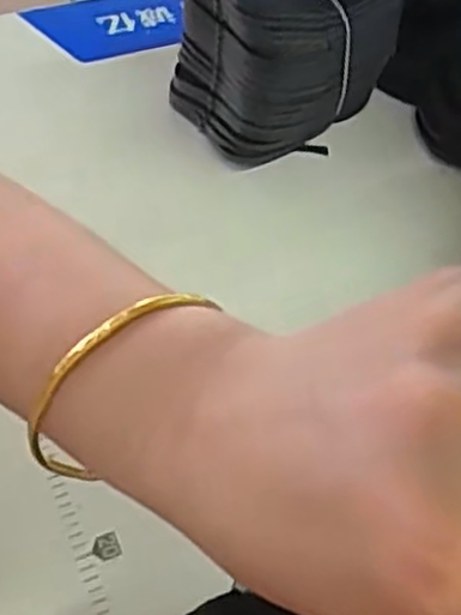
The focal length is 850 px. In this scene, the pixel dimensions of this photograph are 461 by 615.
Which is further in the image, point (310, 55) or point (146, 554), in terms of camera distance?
point (310, 55)

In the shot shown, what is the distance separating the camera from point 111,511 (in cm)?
37.9

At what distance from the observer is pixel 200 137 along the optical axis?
536 millimetres

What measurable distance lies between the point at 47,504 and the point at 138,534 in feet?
0.14

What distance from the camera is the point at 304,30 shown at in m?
0.46

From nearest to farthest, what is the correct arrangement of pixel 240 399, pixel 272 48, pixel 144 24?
pixel 240 399 < pixel 272 48 < pixel 144 24

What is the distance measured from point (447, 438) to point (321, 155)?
0.40m

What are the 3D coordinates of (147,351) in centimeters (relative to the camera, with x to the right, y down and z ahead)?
(-2.0, 1.1, 20.9)

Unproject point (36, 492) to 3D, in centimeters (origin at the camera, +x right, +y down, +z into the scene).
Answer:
(-8.6, 8.1, 38.4)

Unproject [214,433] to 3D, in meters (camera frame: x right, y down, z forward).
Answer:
(-0.004, 0.028, 0.194)

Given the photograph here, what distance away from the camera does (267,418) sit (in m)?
0.18

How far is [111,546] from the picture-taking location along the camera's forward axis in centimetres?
37.1

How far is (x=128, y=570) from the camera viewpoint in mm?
366

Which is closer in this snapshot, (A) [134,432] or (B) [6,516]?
(A) [134,432]

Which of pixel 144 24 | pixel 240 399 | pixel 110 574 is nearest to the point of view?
pixel 240 399

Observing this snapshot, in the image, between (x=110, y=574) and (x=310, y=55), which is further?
(x=310, y=55)

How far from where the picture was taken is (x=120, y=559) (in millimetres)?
368

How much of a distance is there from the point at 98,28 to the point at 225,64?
0.15 m

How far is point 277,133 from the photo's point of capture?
1.661ft

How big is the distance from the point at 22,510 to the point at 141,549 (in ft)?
0.19

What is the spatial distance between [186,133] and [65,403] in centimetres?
35.8

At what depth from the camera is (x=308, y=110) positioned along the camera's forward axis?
508 mm
